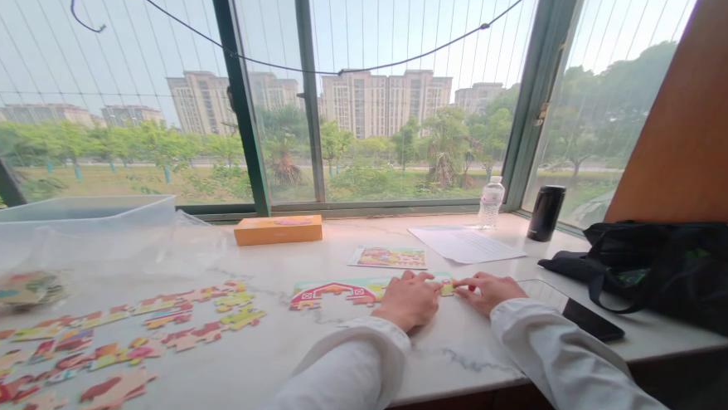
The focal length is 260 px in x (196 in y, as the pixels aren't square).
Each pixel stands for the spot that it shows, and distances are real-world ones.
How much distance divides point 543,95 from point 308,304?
1.09 m

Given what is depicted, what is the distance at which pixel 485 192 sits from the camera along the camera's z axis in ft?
2.69

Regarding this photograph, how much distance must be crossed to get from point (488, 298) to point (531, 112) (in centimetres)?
90.9

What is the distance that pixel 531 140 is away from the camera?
0.97 meters

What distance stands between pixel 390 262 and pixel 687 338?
48.6cm

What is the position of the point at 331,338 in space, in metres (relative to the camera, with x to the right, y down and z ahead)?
(-0.038, 0.206, 0.293)

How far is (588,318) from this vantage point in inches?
14.81

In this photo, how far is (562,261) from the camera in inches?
20.35

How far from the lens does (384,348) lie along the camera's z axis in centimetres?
28.1

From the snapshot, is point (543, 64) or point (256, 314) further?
point (543, 64)

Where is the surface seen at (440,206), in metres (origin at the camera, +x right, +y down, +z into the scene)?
(0.327, 0.012, 1.103)

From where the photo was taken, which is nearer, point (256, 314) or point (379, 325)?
point (379, 325)

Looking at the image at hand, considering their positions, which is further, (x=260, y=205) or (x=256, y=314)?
(x=260, y=205)

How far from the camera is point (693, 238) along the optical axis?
391mm

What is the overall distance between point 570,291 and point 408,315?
32.4 centimetres

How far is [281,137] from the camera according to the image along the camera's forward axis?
7240 millimetres

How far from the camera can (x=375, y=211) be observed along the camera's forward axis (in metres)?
1.05

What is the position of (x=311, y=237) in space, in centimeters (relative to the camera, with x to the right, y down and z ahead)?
(-14.6, 12.2, 74.8)

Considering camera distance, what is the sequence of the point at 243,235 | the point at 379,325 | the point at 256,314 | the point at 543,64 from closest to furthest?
the point at 379,325
the point at 256,314
the point at 243,235
the point at 543,64

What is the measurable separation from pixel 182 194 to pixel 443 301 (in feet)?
20.08

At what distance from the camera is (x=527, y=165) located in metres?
1.00

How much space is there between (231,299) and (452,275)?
42.3cm

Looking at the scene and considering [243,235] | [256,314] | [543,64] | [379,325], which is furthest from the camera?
[543,64]
